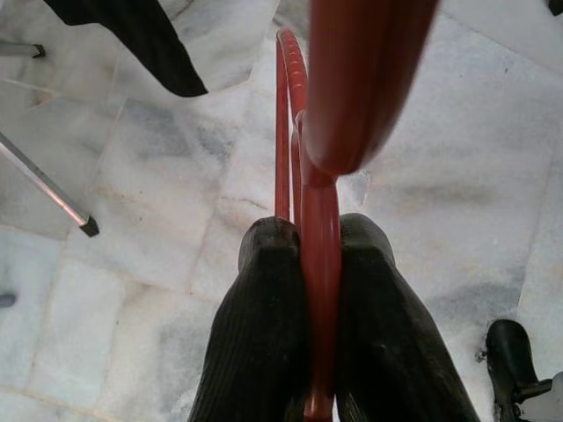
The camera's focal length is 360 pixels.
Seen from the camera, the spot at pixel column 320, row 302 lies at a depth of 6.6 cm.
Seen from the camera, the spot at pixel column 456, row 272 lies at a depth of 67.0 cm.
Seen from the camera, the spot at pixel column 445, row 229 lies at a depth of 68.6 cm.
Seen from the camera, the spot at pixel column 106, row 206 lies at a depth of 74.6 cm.
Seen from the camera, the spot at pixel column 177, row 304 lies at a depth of 69.7 cm.
